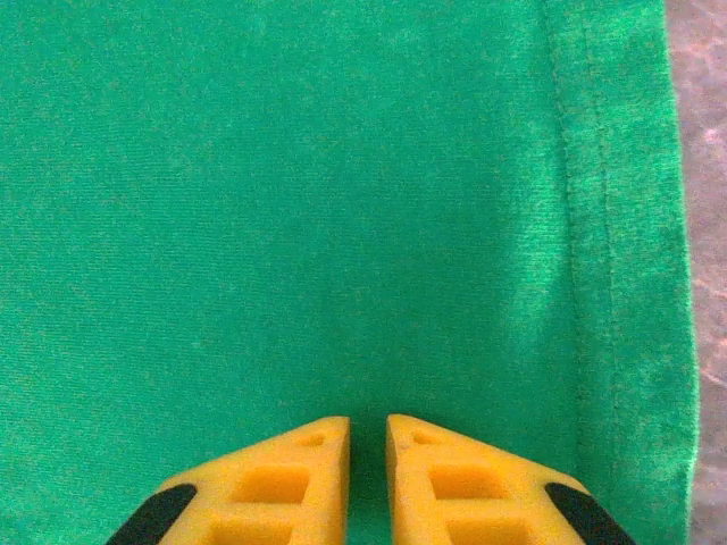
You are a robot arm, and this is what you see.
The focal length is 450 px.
the camera and point (292, 32) more than 0.06 m apart?
(A) No
(B) Yes
-> (B)
What's the z-distance of the stitched hem at (612, 284) from the camera?
(A) 0.078 m
(B) 0.044 m
-> (A)
Need depth of point (239, 198) from the camera.
(A) 0.047 m
(B) 0.024 m
(C) 0.092 m
(D) 0.012 m
-> (C)
depth of the green fabric at (284, 206)
(A) 0.020 m
(B) 0.089 m
(C) 0.042 m
-> (B)
If I'm looking through this camera, how far away is point (63, 243)?
(A) 0.161 m
(B) 0.097 m
-> (B)
